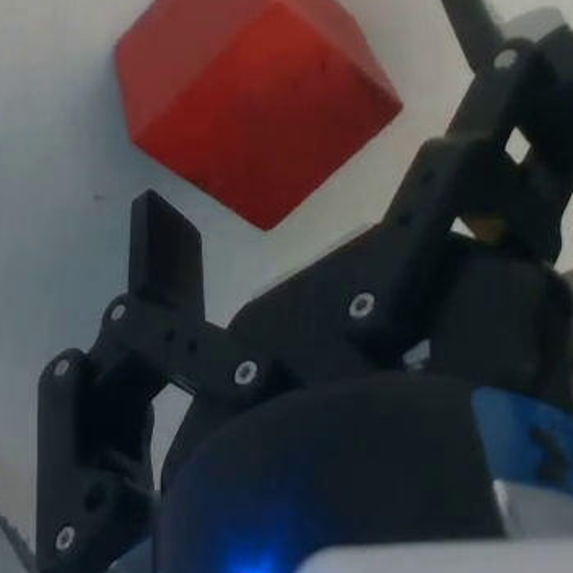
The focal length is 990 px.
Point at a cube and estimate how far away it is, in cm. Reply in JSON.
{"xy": [253, 70], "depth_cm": 22.8}
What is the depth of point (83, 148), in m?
0.295
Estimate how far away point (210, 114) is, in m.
0.234
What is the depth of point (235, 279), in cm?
33.7
